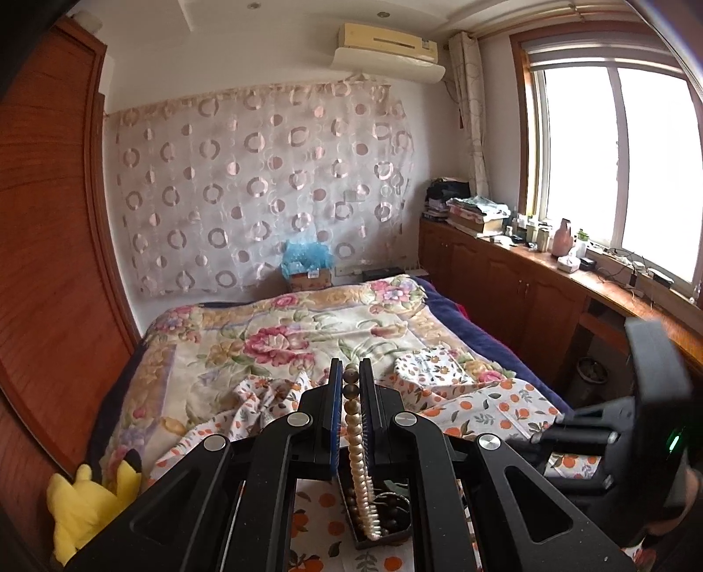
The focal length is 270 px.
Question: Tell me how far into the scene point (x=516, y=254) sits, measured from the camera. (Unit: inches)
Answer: It's roughly 52 in from the lens.

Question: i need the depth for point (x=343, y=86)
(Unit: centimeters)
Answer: The depth is 152 cm.

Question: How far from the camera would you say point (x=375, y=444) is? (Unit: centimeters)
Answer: 7 cm or so.

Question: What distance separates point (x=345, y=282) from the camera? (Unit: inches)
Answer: 84 in, roughly.

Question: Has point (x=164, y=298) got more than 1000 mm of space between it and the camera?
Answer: yes

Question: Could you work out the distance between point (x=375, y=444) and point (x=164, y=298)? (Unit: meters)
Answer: It comes to 2.21 m.

